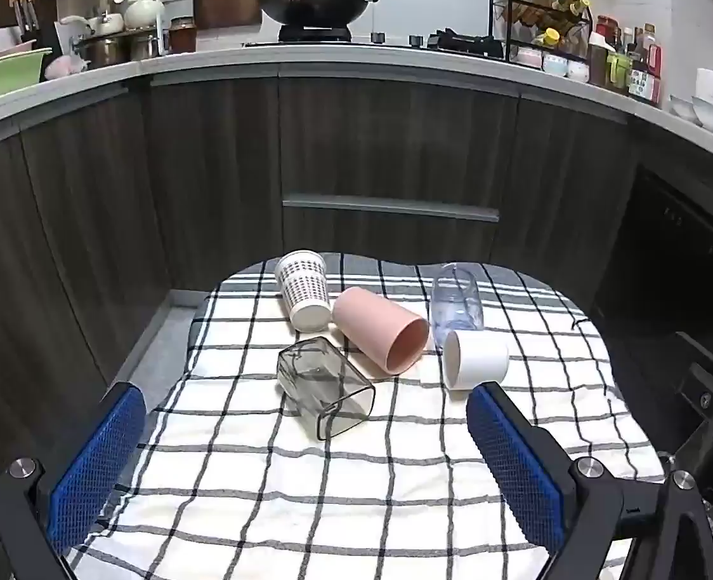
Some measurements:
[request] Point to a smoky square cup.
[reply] (327, 389)
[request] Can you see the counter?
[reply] yep
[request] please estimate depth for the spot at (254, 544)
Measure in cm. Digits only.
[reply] 27.3
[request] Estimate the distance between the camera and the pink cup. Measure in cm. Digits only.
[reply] 43.7
